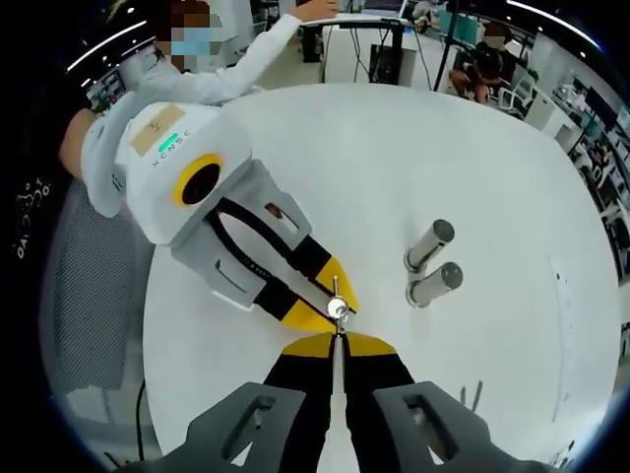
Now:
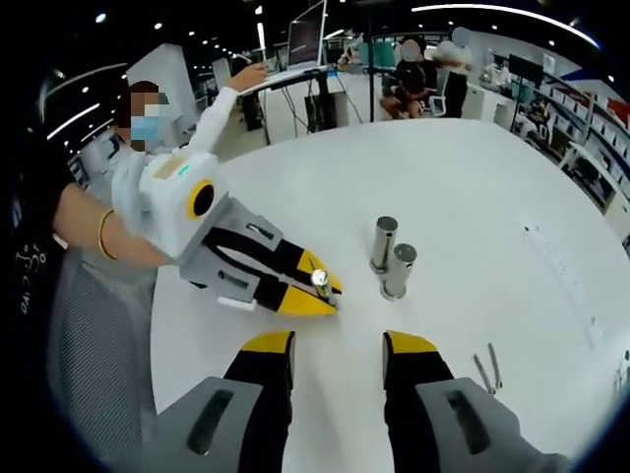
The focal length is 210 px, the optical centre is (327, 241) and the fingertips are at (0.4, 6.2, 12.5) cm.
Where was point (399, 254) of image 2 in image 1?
[445, 275]
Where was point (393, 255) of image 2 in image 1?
[438, 271]
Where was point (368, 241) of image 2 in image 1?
[411, 236]
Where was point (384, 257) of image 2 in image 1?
[423, 258]
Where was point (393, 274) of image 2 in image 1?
[426, 284]
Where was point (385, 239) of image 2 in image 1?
[433, 245]
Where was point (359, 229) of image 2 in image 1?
[404, 213]
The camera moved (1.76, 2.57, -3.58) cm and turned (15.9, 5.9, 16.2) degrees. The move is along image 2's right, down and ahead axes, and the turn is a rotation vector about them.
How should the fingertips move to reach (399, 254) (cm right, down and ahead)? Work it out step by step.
In image 1: (445, 275)
Lens distortion: significant, but it mostly cancels in the depth
Without the rotation = (445, 275) rotated by (-15.9, -5.9, -16.2) degrees = (437, 302)
Parallax in y = 302 - 254 = 48 px
Pixels from centre = 302 - 241 = 61 px
Depth = (focal length * move down - pixels from centre * move ahead) / parallax = (210 * 2.57 - 61 * (-3.58)) / 48 = (539.7 - (-218.38)) / 48 = 758.08 / 48 = 15.8 cm
Right of the camera: about 5.7 cm
Down from the camera: about 1.1 cm
Offset = (right, down, depth) - fingertips = (5.7, 1.1, 15.8) - (0.4, 6.2, 12.5) = (5.3, -5.1, 3.3) cm
If I closed now, would that point be between the fingertips? no
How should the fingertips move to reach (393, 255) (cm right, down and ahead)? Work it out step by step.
In image 1: (438, 271)
Lens distortion: significant, but it mostly cancels in the depth
Without the rotation = (438, 271) rotated by (-15.9, -5.9, -16.2) degrees = (429, 300)
Parallax in y = 300 - 255 = 45 px
Pixels from centre = 300 - 241 = 59 px
Depth = (focal length * move down - pixels from centre * move ahead) / parallax = (210 * 2.57 - 59 * (-3.58)) / 45 = (539.7 - (-211.22)) / 45 = 750.92 / 45 = 16.7 cm
Right of the camera: about 5.4 cm
Down from the camera: about 1.2 cm
Offset = (right, down, depth) - fingertips = (5.4, 1.2, 16.7) - (0.4, 6.2, 12.5) = (5.0, -5.0, 4.2) cm
If I closed now, would that point be between the fingertips? no
